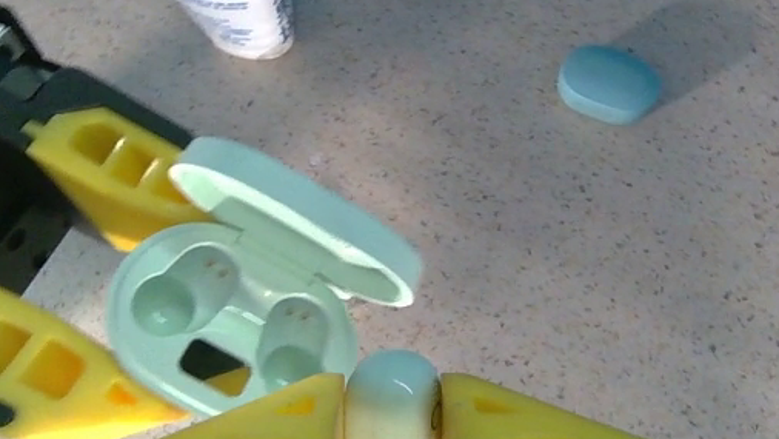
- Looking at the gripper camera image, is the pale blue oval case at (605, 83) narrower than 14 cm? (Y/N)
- Y
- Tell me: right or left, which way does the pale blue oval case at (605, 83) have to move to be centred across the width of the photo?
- left
